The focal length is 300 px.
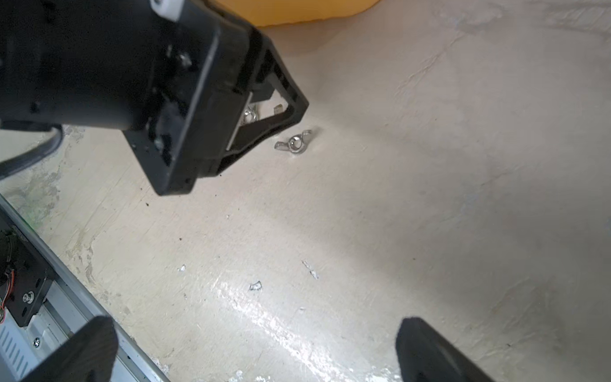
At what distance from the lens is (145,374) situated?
0.27 m

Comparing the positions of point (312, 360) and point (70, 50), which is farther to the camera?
point (312, 360)

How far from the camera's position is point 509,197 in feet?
0.73

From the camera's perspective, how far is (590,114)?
218 millimetres

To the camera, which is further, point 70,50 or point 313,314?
point 313,314

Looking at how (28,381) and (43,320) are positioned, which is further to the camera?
(43,320)

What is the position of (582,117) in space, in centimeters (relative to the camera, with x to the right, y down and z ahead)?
(17.2, -4.5, 21.9)

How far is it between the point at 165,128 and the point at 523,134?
0.23 metres

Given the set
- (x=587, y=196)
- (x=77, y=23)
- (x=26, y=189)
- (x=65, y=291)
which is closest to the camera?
(x=77, y=23)

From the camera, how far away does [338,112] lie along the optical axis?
0.26m

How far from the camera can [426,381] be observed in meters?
0.09

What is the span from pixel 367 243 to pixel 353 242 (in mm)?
11

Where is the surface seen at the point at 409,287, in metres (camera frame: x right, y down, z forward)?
(0.069, 0.061, 0.229)

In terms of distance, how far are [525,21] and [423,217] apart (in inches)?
5.90

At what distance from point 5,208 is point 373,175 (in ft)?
1.72

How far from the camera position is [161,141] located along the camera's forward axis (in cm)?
12.4

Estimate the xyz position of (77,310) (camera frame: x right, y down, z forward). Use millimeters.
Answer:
(-257, 126, 310)

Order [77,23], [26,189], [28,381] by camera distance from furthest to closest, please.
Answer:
1. [26,189]
2. [77,23]
3. [28,381]

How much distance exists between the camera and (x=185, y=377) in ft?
0.86

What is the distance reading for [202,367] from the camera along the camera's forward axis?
26.0 cm

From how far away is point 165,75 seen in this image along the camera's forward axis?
117 mm

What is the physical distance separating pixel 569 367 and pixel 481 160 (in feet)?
0.38

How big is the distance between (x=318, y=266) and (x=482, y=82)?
0.17 meters
